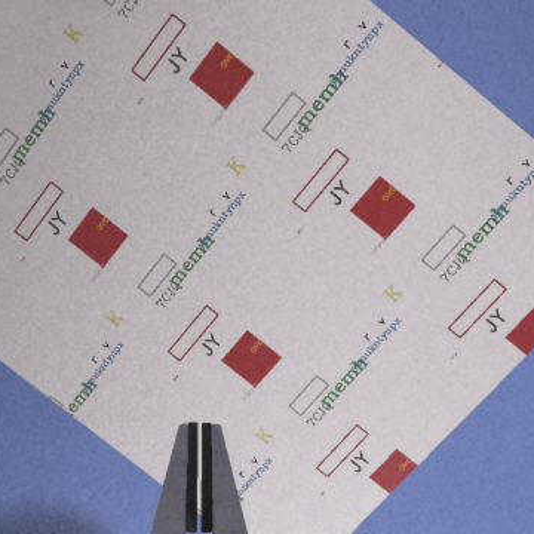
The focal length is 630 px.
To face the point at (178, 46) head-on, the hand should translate 9mm to the left and 63mm up.
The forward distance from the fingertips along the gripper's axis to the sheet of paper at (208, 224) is 121mm.
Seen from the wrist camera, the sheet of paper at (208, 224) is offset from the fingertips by 3mm to the right.
